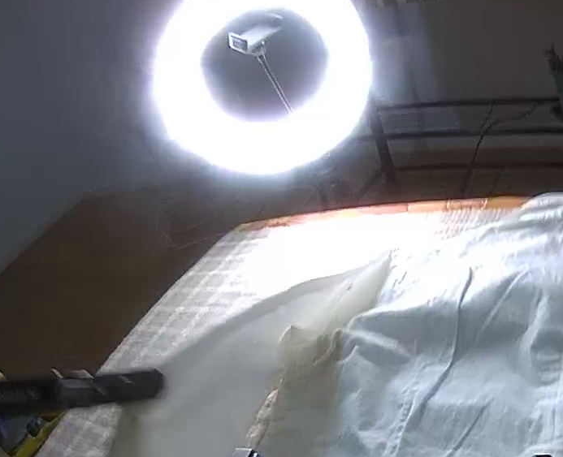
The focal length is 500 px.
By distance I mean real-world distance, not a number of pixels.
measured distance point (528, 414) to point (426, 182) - 4ft.
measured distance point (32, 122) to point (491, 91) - 7ft.
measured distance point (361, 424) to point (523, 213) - 1ft.
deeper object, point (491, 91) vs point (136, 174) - Point (136, 174).
